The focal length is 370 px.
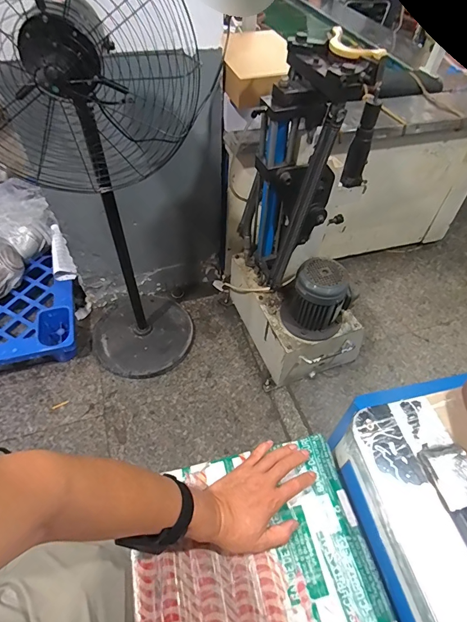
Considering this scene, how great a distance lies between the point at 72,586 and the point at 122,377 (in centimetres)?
99.2

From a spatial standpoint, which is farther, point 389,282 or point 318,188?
point 389,282

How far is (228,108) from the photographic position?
1170 mm

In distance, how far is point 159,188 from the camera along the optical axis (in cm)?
131.6

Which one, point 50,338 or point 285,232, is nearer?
point 285,232

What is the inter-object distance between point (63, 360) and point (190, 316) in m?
0.530

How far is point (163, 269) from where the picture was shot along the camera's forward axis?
1608 millimetres

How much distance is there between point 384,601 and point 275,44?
148.3 cm

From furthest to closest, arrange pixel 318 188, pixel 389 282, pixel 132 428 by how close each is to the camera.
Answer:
pixel 389 282 > pixel 132 428 > pixel 318 188

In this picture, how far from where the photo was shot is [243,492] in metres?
0.513

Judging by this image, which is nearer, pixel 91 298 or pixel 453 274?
pixel 91 298

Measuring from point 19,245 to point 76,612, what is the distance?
144.3 centimetres

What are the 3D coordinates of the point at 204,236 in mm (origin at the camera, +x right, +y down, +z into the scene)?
(-124, -317, 1573)

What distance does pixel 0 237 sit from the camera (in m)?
1.533

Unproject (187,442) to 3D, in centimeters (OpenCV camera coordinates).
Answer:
(-15.8, 45.8, 128.4)

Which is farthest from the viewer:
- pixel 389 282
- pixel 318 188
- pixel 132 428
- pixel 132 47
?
pixel 389 282

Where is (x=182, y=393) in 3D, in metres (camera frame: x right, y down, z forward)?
(-0.191, 0.310, 1.395)

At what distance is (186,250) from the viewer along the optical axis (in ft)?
5.222

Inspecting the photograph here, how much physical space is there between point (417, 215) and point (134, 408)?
1.545 m

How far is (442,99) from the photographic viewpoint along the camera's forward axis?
5.022 feet

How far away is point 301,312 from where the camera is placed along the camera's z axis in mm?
1226

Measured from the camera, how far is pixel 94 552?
49.5 cm

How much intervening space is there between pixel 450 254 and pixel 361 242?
52.4cm
